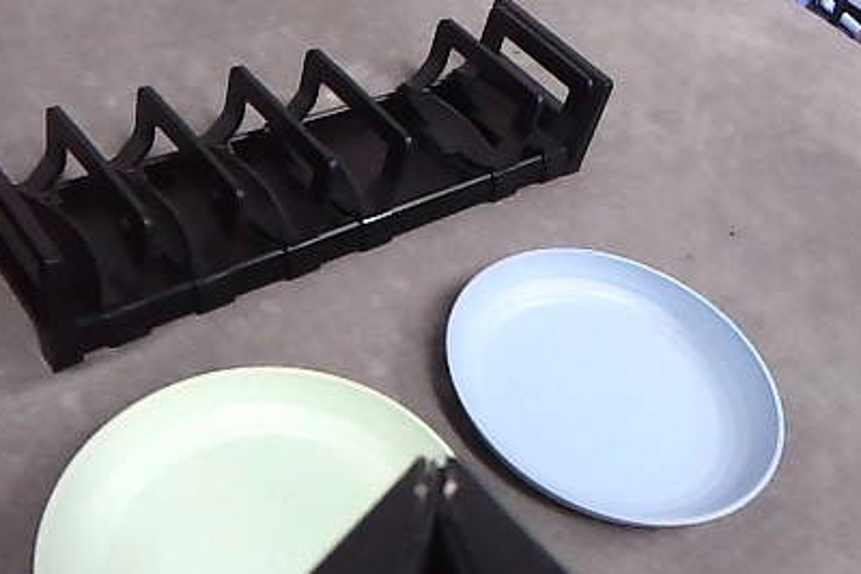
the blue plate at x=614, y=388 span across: 0.20 m
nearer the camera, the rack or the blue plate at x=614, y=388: the rack
